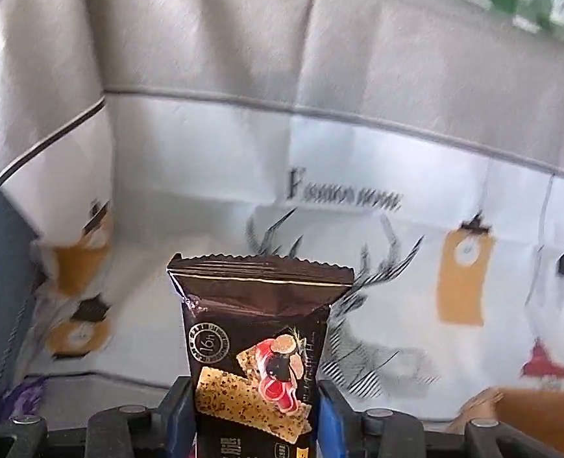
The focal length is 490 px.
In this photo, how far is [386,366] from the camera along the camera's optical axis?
1.385 ft

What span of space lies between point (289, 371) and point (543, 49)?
48.9 centimetres

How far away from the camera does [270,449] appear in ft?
0.419

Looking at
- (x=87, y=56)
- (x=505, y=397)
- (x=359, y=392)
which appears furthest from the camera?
(x=359, y=392)

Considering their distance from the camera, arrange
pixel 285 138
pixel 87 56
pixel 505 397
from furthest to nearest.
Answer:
1. pixel 285 138
2. pixel 87 56
3. pixel 505 397

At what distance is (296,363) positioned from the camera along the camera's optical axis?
0.125 m

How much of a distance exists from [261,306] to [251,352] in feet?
0.042

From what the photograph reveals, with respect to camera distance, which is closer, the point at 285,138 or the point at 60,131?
the point at 60,131

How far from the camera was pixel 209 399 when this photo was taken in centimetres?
12.7

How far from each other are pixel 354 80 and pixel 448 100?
0.099m

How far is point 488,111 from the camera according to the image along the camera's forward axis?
0.464 m

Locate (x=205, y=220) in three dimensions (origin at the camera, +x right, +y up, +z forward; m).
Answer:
(-0.071, 0.009, 0.446)

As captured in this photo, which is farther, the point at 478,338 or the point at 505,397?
the point at 478,338

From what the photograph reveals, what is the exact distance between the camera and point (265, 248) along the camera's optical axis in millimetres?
471

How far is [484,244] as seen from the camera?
0.507 m

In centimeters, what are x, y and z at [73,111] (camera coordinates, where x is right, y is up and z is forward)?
(-15.8, 9.3, 33.9)

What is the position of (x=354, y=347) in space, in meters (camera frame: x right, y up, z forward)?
(0.068, -0.109, 0.435)

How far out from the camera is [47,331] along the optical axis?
0.369 metres

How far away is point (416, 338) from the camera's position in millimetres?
460

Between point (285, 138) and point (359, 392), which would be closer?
point (359, 392)

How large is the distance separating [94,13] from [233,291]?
34.5 cm

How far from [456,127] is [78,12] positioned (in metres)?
0.369

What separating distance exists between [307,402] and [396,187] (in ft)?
1.269
